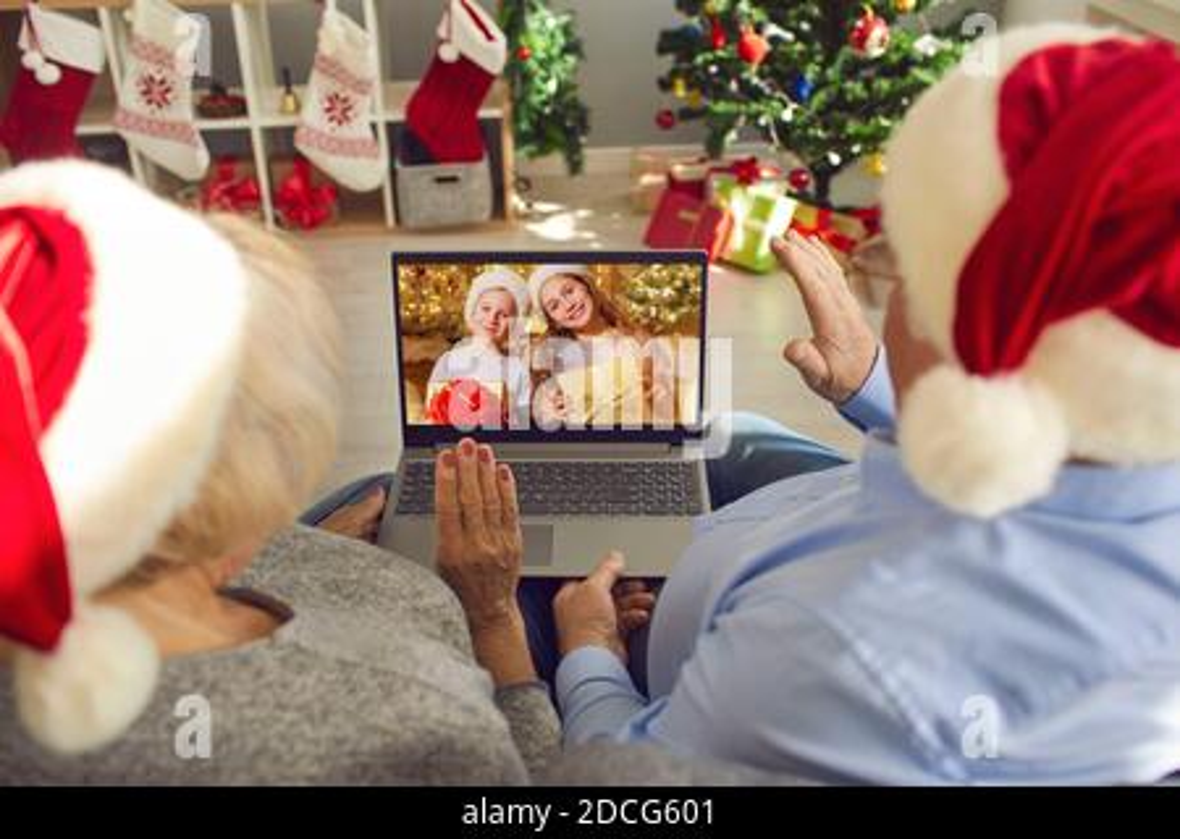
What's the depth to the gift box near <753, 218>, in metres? I'd say 3.374 m.
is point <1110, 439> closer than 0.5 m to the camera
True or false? False.
